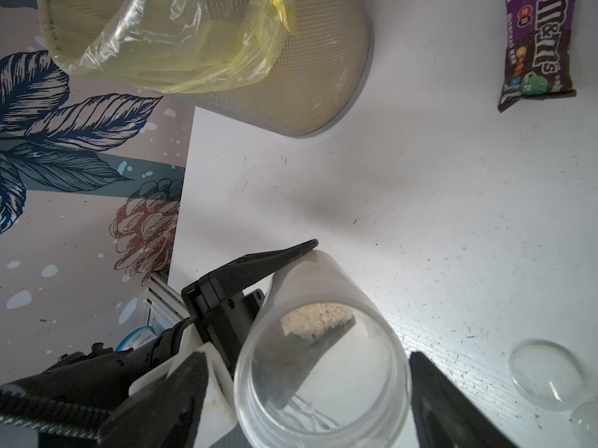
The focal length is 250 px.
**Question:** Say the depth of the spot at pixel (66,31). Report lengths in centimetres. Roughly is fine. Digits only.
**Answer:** 24

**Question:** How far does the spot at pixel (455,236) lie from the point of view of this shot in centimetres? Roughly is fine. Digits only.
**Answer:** 30

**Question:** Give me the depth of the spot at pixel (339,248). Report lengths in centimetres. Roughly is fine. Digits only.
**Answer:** 38

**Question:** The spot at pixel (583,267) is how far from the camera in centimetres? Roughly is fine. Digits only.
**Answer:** 24

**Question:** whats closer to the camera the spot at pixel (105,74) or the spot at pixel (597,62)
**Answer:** spot at pixel (105,74)

